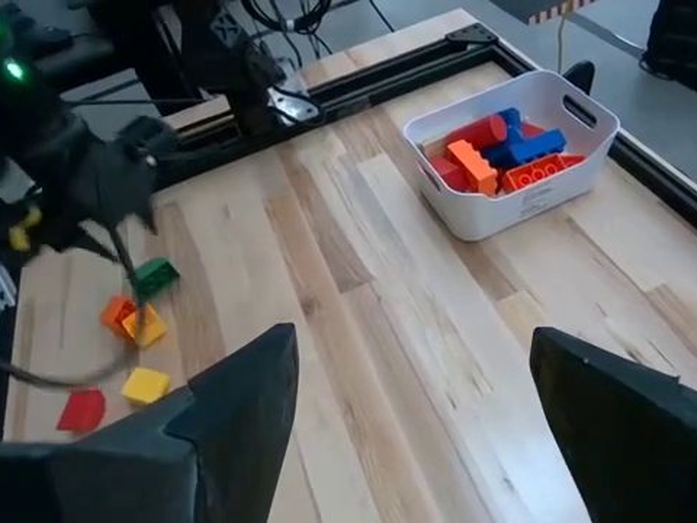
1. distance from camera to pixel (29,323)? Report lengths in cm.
Around 57.0 cm.
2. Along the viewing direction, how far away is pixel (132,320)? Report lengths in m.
Around 0.513 m.
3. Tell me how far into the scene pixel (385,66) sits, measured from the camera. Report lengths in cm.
Around 74.4 cm.
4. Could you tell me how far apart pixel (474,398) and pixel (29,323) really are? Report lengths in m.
Around 0.514 m.
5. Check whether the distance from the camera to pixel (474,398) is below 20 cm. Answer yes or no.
No.
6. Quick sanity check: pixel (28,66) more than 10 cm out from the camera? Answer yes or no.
Yes.
